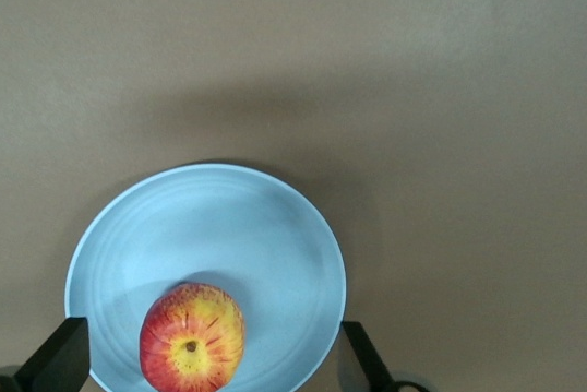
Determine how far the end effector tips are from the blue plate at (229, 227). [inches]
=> Roughly 6.0 inches.
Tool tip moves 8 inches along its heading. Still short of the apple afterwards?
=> No.
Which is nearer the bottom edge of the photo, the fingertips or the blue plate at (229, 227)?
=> The fingertips.
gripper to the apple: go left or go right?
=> Left.
